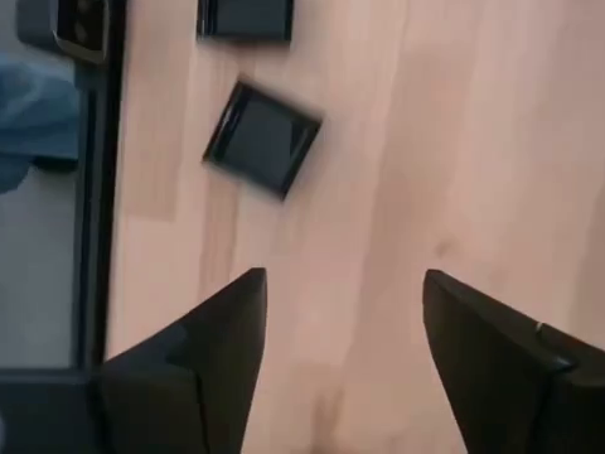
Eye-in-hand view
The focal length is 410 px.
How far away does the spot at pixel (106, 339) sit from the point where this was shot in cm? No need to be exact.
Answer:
Depth: 33 cm.
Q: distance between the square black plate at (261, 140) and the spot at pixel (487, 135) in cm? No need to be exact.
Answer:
About 15 cm apart.
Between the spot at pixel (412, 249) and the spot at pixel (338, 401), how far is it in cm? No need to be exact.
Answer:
My estimate is 13 cm.
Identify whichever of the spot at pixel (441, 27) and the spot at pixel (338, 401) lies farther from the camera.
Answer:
It would be the spot at pixel (338, 401).
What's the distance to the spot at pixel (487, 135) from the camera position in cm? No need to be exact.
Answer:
Roughly 26 cm from the viewpoint.
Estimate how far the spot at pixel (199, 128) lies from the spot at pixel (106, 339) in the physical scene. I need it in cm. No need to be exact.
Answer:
Roughly 18 cm in a straight line.
